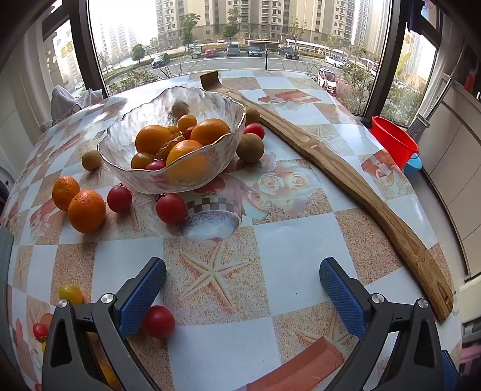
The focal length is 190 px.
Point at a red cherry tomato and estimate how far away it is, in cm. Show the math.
Position in the image: (171, 208)
Opposite edges: (171, 193), (171, 224)
Span in the image = 224 − 193 = 31 px
Real span ≈ 2.1 cm
Depth = focal length × real span / span in the image = 190 × 2.1 / 31 = 12.9 cm
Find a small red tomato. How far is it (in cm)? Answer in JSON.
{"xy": [159, 322], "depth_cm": 7.9}
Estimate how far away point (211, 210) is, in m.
0.138
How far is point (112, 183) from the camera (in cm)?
15.8
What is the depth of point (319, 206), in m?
0.140
